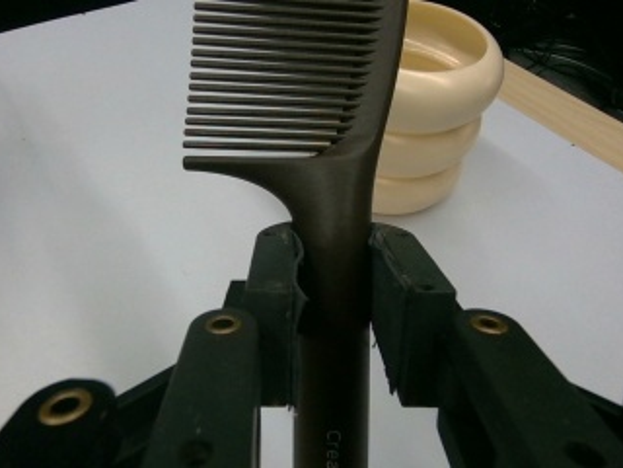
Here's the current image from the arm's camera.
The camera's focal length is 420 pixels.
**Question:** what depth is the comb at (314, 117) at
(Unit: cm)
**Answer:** 9.8 centimetres

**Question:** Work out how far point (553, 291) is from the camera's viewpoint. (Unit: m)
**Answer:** 0.247 metres

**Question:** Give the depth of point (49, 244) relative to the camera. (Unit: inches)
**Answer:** 9.8 inches

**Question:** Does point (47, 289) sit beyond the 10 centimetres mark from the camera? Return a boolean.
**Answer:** True

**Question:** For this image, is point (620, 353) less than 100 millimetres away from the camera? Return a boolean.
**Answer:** False

